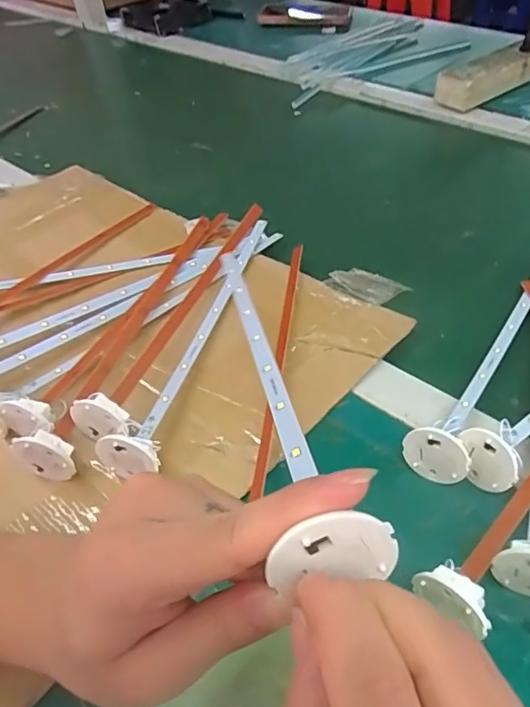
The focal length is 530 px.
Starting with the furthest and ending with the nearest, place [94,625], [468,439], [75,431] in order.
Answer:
[75,431] → [468,439] → [94,625]

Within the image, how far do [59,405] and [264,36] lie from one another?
92.6 centimetres

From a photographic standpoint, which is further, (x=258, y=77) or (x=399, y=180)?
(x=258, y=77)

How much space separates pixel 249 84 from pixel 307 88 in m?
0.097

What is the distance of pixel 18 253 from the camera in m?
0.534

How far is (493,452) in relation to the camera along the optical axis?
11.01 inches

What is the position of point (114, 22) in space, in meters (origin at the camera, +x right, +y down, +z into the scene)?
(-0.289, -0.639, 1.109)

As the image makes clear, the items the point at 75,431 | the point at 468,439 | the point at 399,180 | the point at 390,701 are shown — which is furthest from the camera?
the point at 399,180

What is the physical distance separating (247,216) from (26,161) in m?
0.366

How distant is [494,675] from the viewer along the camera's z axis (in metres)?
0.109

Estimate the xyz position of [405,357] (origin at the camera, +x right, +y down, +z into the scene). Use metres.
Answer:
(0.103, 0.004, 0.381)

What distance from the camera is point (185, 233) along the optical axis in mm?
513

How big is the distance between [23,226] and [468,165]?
0.509 m

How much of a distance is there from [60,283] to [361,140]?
1.483 ft

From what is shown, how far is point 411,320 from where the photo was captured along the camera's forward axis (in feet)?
1.312

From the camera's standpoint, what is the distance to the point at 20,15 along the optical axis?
1371 millimetres

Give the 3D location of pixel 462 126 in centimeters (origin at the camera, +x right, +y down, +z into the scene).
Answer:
(24.9, -28.3, 67.7)

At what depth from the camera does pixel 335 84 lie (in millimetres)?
786

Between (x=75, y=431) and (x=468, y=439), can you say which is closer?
(x=468, y=439)

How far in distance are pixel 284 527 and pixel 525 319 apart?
1.093 feet

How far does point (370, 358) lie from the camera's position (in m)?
0.374

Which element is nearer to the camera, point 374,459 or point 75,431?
point 374,459

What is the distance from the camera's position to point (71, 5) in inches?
47.42
